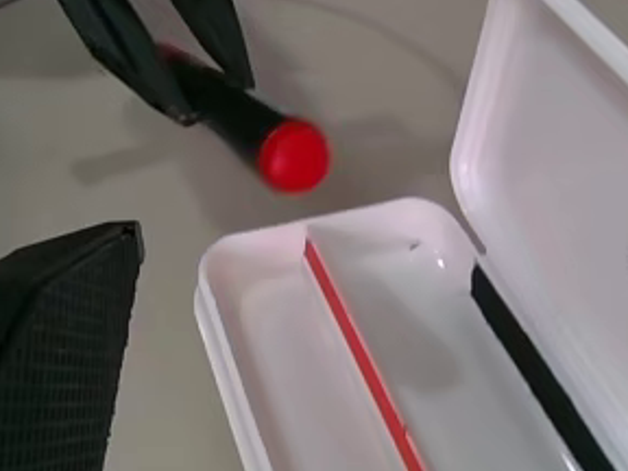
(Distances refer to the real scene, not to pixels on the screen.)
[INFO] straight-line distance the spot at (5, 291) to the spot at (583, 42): 20.0cm.
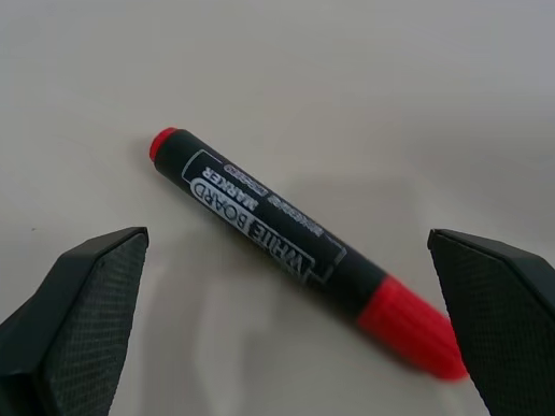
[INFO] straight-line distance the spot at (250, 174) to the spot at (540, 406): 9.9cm.
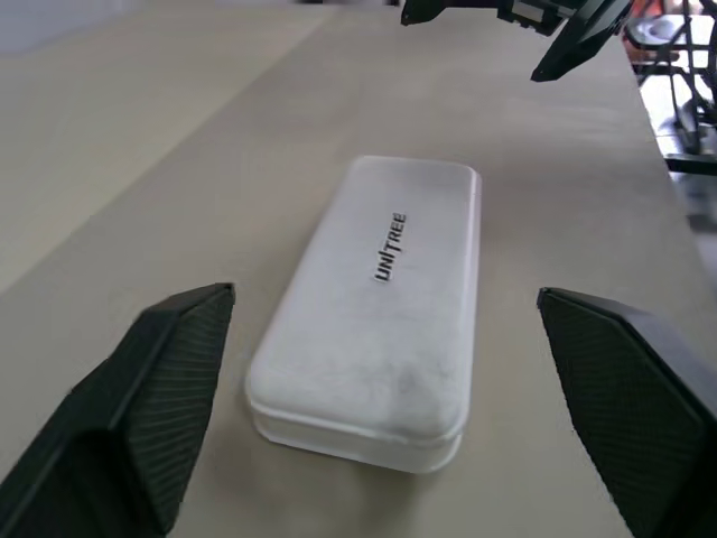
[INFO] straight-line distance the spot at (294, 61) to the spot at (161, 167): 21.7cm.
